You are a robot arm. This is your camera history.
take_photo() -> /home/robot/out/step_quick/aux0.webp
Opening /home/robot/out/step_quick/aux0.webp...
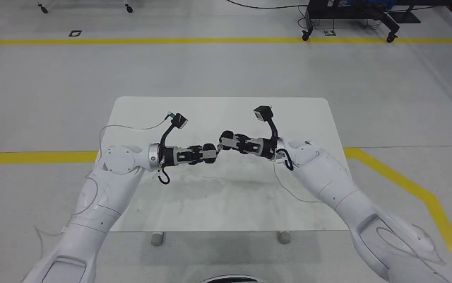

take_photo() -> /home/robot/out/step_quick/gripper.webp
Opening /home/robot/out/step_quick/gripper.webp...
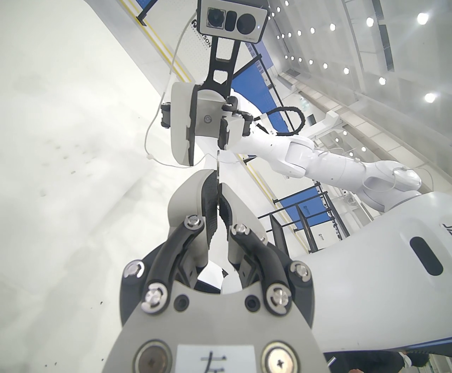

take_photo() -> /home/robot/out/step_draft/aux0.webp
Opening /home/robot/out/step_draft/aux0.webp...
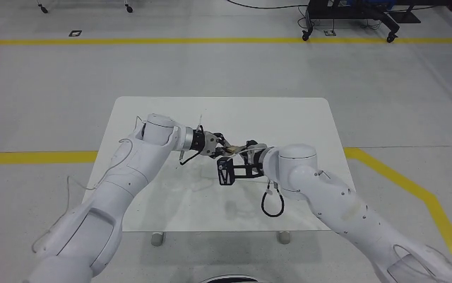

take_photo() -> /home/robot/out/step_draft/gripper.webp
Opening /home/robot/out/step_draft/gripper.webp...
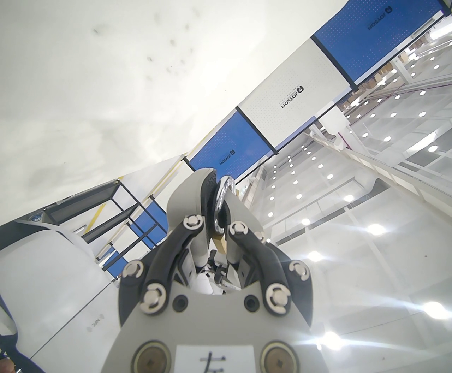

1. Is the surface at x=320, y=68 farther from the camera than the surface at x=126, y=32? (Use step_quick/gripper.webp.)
yes
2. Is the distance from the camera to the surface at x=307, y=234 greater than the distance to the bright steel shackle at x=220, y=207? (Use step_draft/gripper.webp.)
yes
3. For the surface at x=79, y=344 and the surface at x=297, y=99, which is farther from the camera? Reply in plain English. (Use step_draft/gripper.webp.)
Looks like the surface at x=297, y=99.
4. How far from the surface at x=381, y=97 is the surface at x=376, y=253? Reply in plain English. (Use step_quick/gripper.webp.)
Approximately 6.10 m.
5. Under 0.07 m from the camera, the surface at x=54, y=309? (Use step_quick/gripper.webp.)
no
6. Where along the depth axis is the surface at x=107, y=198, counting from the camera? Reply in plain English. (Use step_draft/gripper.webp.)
I'd estimate 2.11 m.
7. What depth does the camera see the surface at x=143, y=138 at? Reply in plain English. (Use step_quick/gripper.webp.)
Looks like 0.41 m.
